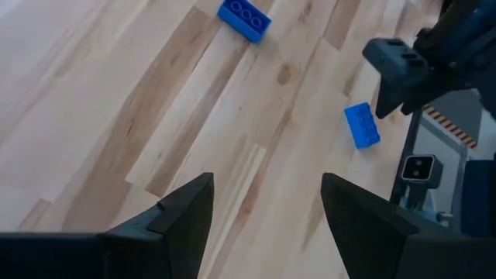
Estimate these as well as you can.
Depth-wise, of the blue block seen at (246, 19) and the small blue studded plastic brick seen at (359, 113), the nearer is the blue block.
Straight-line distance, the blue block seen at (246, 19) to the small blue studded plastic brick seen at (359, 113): 209 mm.
